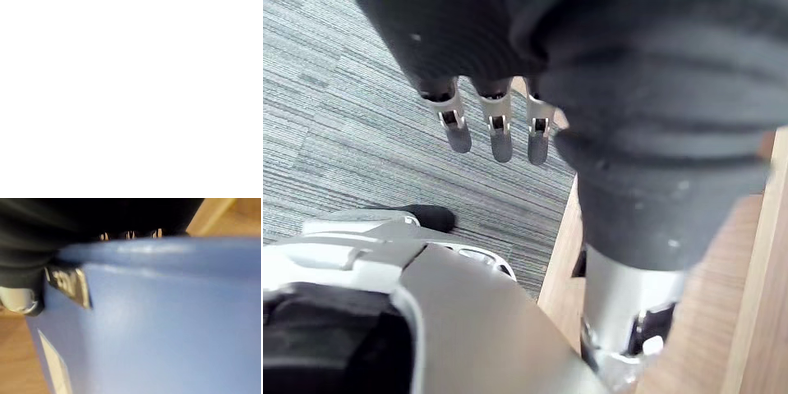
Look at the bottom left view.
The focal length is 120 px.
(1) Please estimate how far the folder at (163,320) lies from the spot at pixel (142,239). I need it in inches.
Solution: 1.6
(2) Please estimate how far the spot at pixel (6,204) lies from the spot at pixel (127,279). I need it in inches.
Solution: 3.6
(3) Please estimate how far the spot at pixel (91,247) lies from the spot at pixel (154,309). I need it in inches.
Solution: 1.8
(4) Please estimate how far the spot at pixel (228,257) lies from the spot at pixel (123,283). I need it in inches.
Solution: 1.8
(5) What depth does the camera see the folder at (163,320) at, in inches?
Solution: 2.6
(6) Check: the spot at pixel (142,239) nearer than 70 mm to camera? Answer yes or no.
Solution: Yes
